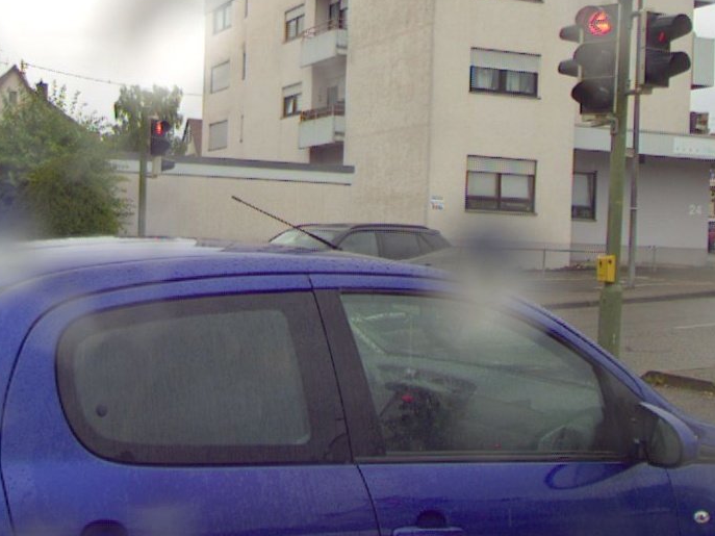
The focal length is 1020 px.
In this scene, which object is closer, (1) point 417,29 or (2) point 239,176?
(2) point 239,176

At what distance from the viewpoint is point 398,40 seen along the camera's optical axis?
31197mm

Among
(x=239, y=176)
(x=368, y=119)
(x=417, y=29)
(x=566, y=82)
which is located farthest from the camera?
(x=368, y=119)

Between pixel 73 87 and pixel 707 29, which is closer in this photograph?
pixel 73 87

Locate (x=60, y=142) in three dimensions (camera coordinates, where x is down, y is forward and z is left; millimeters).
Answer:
(-2111, 17181, 5148)

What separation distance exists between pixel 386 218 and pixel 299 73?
8.08 metres

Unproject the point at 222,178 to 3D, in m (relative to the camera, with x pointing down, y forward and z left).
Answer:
(-1.68, 19.88, 2.67)

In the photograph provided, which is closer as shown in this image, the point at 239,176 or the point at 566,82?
the point at 566,82

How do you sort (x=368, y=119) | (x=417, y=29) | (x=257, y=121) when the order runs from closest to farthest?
(x=417, y=29)
(x=368, y=119)
(x=257, y=121)

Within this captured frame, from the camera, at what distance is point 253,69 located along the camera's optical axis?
1595 inches

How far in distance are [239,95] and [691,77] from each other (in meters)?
16.6

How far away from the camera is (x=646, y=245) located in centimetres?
3644

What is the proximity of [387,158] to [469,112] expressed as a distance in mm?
2763

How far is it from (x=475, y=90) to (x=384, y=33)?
11.0 feet

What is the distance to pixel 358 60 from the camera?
33.2m

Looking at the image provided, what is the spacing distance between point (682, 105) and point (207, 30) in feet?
76.8

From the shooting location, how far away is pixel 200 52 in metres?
51.1

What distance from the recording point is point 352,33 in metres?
33.6

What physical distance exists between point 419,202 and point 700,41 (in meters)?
13.3

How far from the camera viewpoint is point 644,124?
112ft

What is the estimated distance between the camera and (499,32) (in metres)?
31.1

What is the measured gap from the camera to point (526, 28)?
3140 centimetres

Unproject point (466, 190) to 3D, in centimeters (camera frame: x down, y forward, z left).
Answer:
(-220, 3092, -306)
